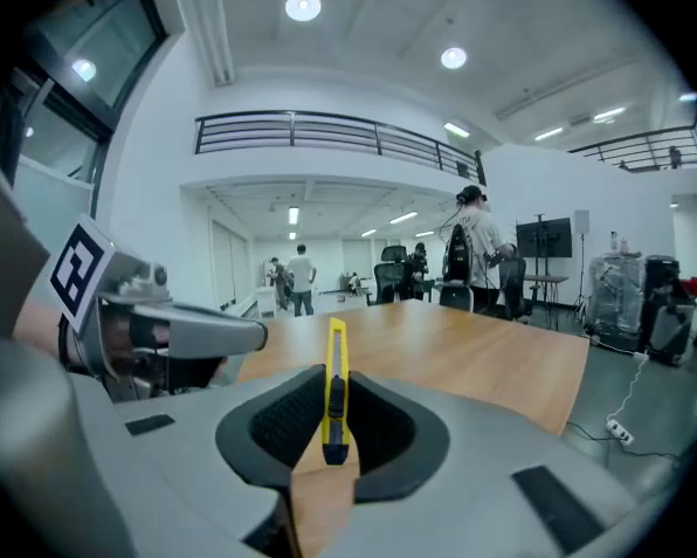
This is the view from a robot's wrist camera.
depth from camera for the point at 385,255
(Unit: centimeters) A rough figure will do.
191
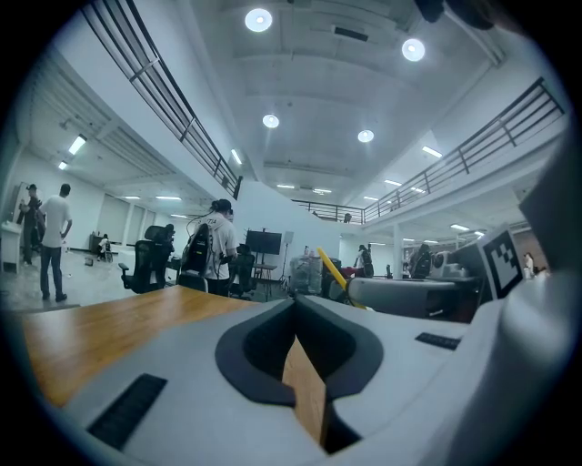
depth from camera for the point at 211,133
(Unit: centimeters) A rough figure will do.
278
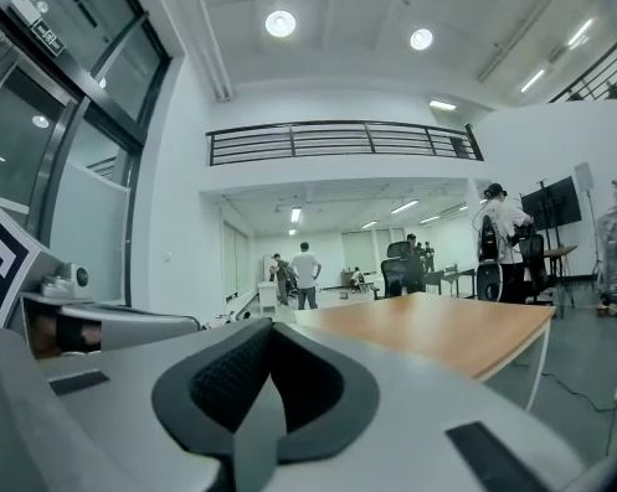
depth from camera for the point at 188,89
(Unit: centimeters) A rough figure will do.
182
